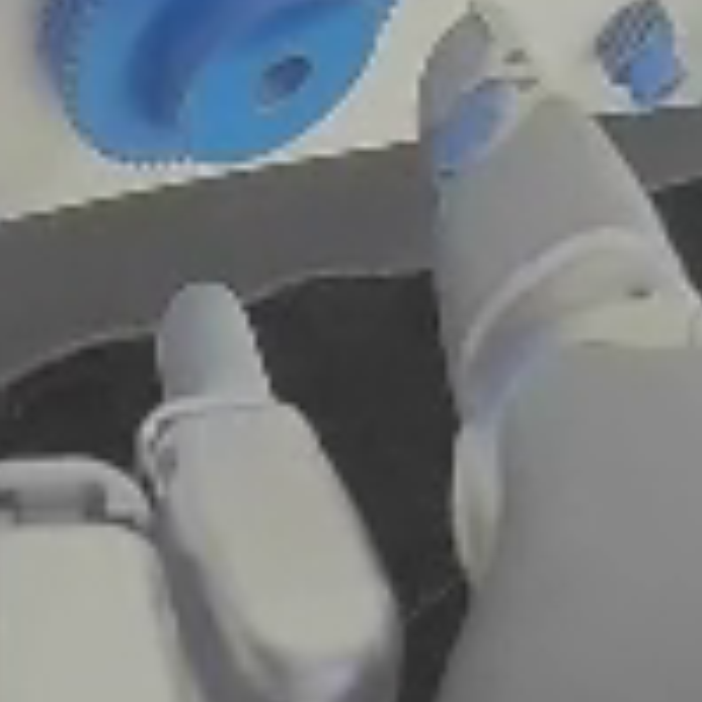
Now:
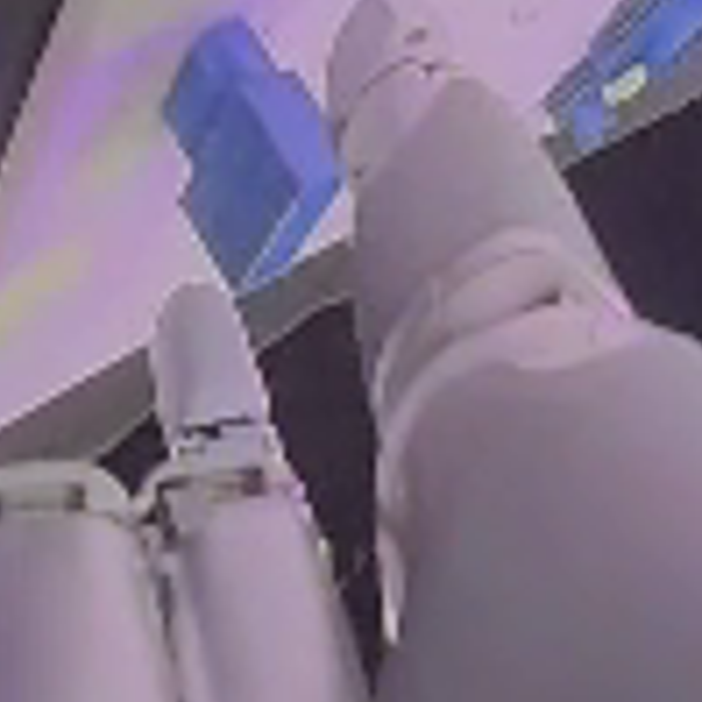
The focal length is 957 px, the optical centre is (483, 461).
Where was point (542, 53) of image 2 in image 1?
out of view
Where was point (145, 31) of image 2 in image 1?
out of view
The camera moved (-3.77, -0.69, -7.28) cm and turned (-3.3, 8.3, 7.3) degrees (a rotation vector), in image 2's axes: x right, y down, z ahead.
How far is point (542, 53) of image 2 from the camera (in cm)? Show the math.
Same point in image 1: out of view, so can't triangulate
Depth ≈ 27.1 cm
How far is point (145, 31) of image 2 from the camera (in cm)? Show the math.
Same point in image 1: out of view, so can't triangulate
Depth ≈ 11.5 cm
